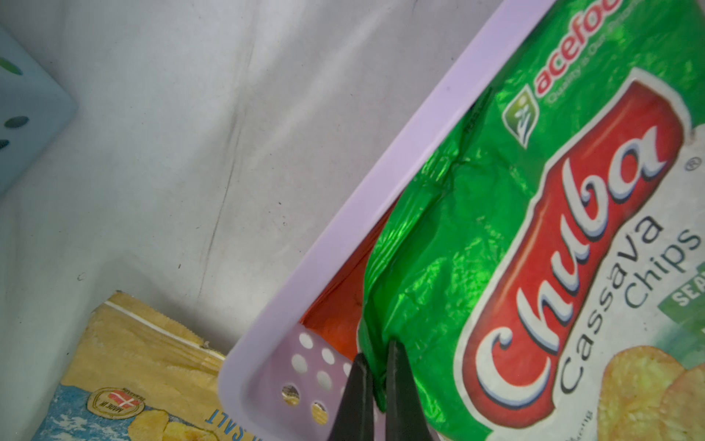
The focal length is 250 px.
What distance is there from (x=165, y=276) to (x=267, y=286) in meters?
0.060

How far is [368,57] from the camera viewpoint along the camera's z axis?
134mm

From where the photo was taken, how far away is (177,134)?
0.134 m

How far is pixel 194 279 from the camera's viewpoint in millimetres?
151

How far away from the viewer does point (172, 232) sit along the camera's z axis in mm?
144

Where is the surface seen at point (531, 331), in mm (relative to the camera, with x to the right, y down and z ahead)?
(68, 42, 102)

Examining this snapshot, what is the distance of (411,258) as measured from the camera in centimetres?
9.2

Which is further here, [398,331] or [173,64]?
[173,64]

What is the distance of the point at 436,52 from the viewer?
136 mm

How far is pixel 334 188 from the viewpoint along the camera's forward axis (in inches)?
5.78

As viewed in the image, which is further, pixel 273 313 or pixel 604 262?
pixel 604 262

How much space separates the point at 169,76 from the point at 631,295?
0.806ft

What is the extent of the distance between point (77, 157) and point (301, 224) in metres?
0.122

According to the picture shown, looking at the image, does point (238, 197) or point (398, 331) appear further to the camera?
point (238, 197)

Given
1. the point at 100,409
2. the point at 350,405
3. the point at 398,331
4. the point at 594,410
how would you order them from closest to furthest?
the point at 350,405 < the point at 398,331 < the point at 594,410 < the point at 100,409

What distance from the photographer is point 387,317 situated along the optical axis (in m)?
0.091

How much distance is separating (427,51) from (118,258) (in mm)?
209

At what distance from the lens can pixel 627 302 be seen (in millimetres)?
113

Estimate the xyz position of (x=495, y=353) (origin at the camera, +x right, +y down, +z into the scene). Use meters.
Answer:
(0.052, 0.049, 0.099)

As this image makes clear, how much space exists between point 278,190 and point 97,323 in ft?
0.356

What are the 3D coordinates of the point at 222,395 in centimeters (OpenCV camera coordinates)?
(-4.7, 5.3, 8.1)

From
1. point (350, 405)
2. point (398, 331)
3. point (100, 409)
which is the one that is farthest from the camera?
point (100, 409)

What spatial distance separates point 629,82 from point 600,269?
2.81 inches
